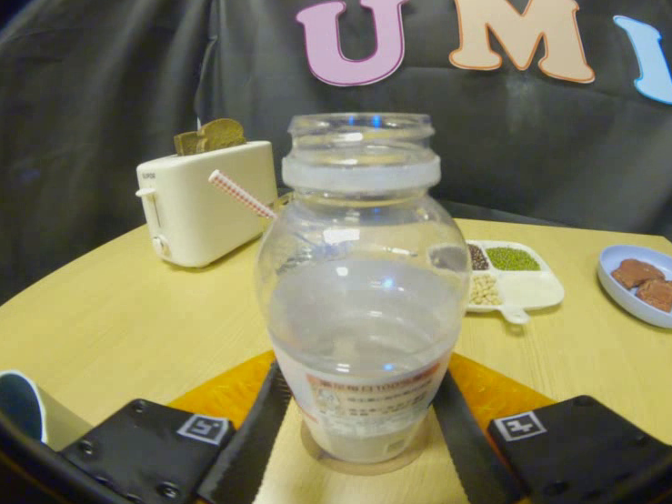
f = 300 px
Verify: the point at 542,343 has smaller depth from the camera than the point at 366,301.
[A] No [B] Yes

[A] No

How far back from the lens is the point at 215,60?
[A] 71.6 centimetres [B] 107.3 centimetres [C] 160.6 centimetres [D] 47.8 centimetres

[A] 71.6 centimetres

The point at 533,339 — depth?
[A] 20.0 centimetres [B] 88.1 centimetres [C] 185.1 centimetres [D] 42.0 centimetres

[A] 20.0 centimetres

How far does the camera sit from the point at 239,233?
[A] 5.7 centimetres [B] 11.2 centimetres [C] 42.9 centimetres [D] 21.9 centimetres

[C] 42.9 centimetres

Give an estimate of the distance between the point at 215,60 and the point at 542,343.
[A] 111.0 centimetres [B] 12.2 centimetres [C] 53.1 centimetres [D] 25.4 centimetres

[A] 111.0 centimetres

